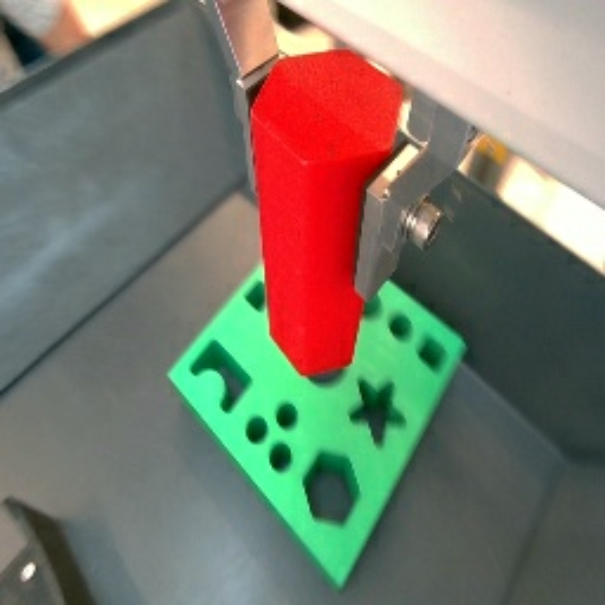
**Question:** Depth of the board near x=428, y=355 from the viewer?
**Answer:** Around 422 millimeters.

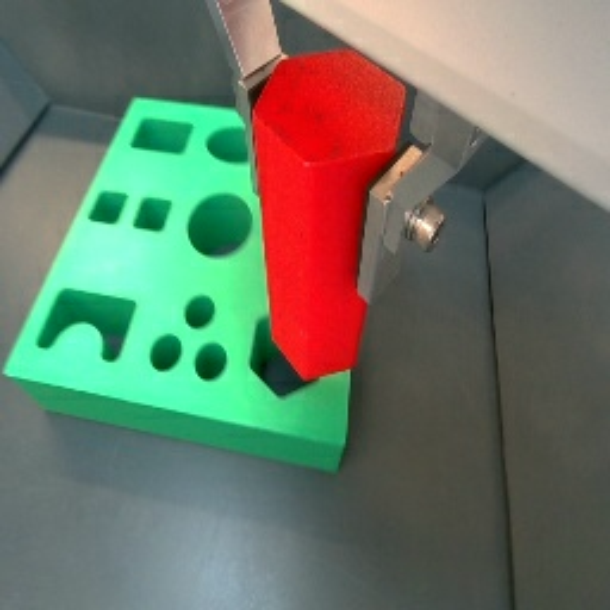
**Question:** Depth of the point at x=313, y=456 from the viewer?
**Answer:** Around 251 millimeters.

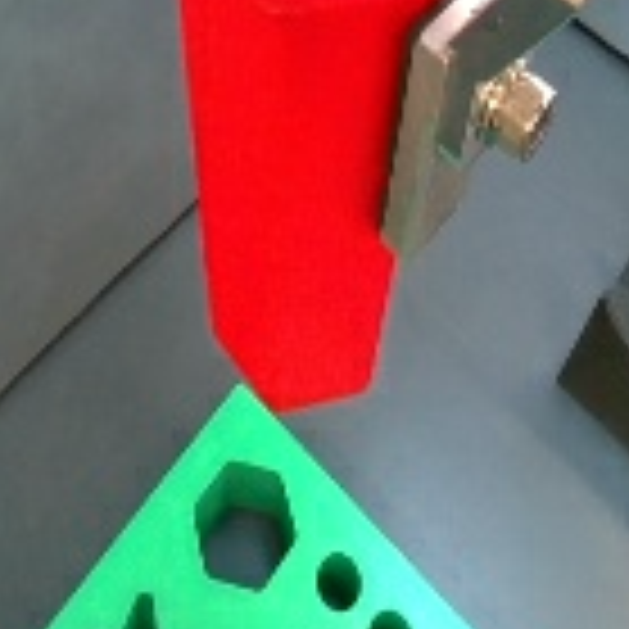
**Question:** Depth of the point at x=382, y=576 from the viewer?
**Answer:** Around 363 millimeters.

